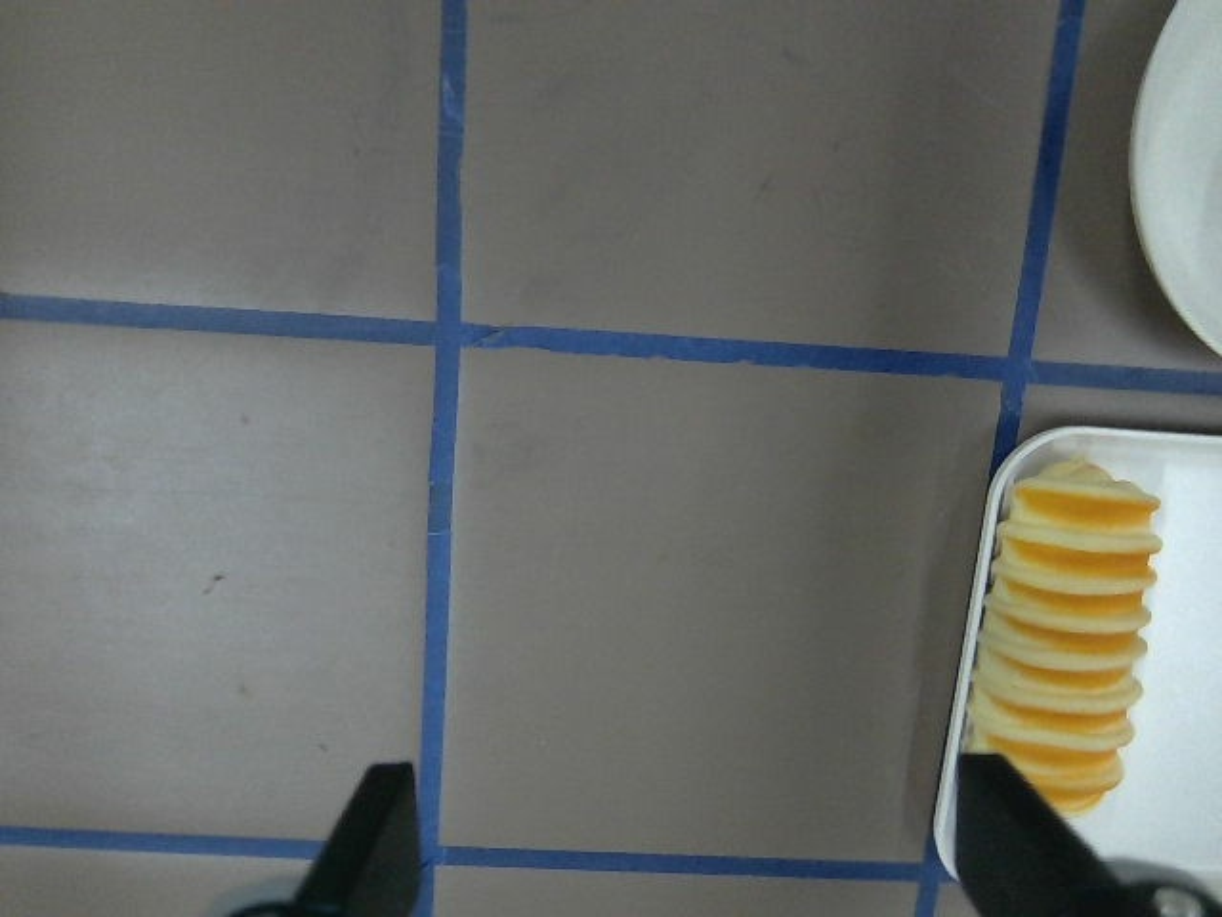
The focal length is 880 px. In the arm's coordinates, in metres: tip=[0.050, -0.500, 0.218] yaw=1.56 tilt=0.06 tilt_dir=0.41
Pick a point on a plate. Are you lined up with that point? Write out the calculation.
Plate: at (1159, 820)
Spot straight below the gripper: (631, 516)
Error right in the picture ≈ 0.251 m
Error up in the picture ≈ -0.155 m
Picture right, in the arm's axes = (cos(yaw), sin(yaw)) = (cos(1.56), sin(1.56)) = (0.011, 1.000)
Picture up, in the arm's axes = (-sin(yaw), cos(yaw)) = (-1.000, 0.011)
Move = error right × picture right + error up × picture up = 0.251 × (0.011, 1.000) + (-0.155) × (-1.000, 0.011) = (0.158, 0.249) m
New position = tip + move = (0.050, -0.500) + (0.158, 0.249) = (0.208, -0.251) m
Length of the move = √(0.158² + 0.249²) = 0.295 m
Lined up (within 0.02 m)? 0.295 ≥ 0.02, so no
